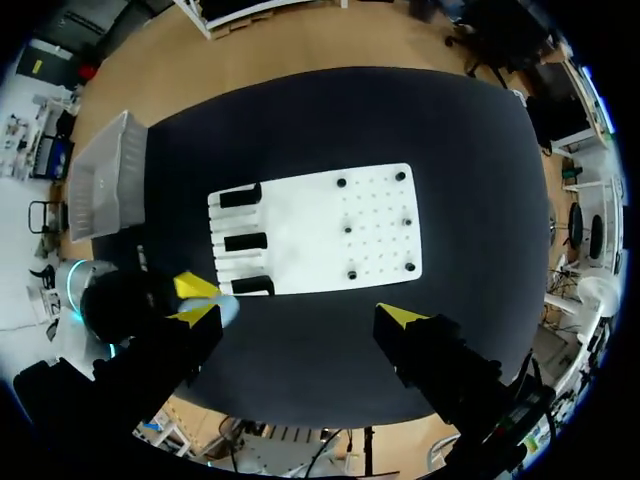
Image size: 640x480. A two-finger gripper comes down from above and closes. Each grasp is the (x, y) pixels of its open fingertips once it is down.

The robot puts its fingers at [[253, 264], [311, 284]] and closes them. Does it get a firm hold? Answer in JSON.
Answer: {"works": false, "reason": "slips"}

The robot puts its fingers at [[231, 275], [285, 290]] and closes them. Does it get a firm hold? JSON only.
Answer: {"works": true}

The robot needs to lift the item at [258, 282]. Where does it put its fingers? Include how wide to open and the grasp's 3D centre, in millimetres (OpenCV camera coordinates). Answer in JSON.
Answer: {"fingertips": [[255, 268], [260, 297]], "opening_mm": 43, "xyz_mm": [-68, 70, 285]}

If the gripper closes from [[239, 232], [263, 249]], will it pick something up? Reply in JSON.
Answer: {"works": false, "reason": "finger_hits_object"}

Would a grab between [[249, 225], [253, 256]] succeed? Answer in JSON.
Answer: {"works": true}

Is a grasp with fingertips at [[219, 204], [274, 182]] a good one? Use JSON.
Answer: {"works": true}

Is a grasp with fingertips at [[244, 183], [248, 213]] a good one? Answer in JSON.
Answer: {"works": true}

